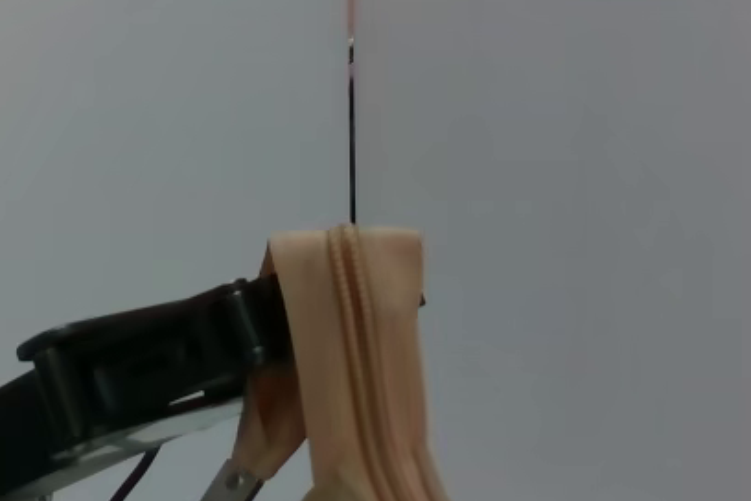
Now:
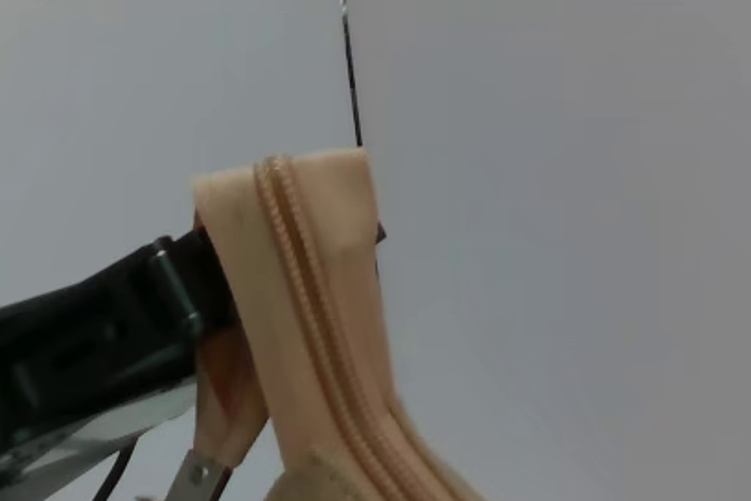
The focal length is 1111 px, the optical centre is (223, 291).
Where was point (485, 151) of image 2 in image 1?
[488, 205]
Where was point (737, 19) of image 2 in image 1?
[737, 119]
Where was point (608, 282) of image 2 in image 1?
[589, 343]
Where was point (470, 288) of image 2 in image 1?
[458, 331]
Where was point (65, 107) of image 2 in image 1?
[97, 113]
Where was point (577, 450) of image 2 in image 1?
[540, 495]
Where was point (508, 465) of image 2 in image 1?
out of view
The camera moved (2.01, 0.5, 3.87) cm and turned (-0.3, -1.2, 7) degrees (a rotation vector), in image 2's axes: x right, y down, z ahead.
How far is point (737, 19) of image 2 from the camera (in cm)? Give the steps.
Match in image 1: (737, 119)
Lens distortion: too large to triangulate
Depth ≈ 51.6 cm
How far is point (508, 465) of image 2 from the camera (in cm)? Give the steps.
Match in image 1: out of view, so can't triangulate
Depth ≈ 76.6 cm
